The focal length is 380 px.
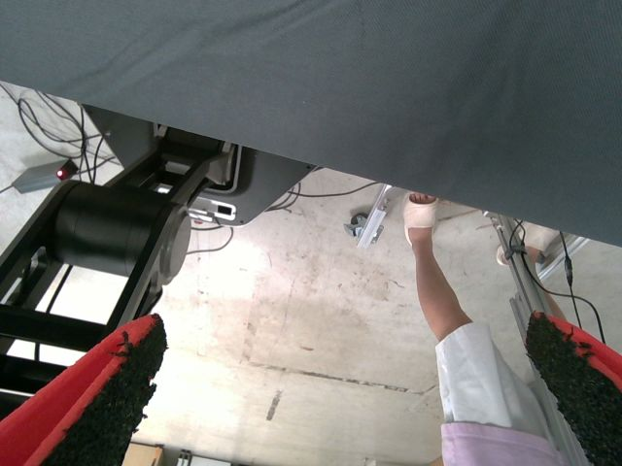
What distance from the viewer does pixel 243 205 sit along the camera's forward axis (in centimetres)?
102.6

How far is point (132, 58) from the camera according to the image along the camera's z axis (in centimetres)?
20.1

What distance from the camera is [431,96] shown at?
0.665ft

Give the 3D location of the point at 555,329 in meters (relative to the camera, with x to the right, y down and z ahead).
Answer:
(0.055, 0.020, 0.084)

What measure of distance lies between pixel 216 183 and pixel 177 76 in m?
0.776

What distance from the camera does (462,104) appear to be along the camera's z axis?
0.204 meters

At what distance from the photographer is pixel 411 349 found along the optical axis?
6.251 feet

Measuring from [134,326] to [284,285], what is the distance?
156.3 centimetres

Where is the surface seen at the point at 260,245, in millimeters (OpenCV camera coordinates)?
(-205, 20, 1467)

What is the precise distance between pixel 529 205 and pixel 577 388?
19.8 centimetres

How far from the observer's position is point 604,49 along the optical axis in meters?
0.179

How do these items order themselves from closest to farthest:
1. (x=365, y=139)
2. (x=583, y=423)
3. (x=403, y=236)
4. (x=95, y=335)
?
(x=583, y=423) → (x=365, y=139) → (x=95, y=335) → (x=403, y=236)

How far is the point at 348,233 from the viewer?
54.53 inches

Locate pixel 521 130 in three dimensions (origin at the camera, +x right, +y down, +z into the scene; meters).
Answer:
(0.118, -0.062, 0.211)

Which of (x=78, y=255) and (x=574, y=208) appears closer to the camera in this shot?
(x=574, y=208)

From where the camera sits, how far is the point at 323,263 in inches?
59.50

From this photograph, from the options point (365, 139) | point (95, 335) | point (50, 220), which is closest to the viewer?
point (365, 139)

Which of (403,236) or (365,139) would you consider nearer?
(365,139)

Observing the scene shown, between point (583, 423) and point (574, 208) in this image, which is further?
point (574, 208)

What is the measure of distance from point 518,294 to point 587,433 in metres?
1.040

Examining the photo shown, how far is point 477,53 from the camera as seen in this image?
0.185 meters

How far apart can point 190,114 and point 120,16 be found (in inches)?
2.24

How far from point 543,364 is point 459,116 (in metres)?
0.157
